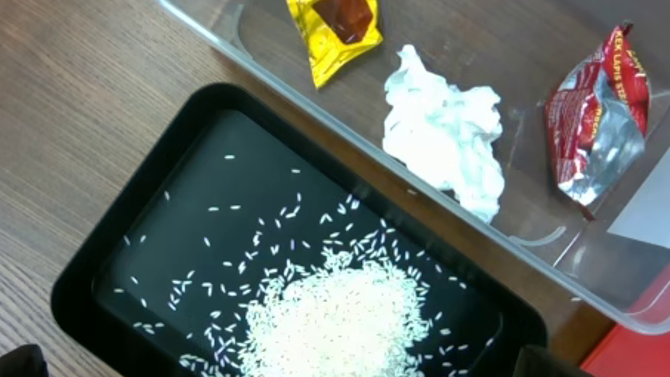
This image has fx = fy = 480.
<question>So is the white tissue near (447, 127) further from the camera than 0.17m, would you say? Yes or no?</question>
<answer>Yes.</answer>
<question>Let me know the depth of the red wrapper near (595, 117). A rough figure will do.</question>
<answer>30cm.</answer>
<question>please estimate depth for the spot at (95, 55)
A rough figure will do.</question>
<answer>32cm.</answer>
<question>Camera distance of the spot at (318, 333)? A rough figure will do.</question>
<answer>33cm.</answer>
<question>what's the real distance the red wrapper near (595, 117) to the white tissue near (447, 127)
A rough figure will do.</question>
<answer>8cm.</answer>
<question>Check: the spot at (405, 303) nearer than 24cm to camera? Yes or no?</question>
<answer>No.</answer>
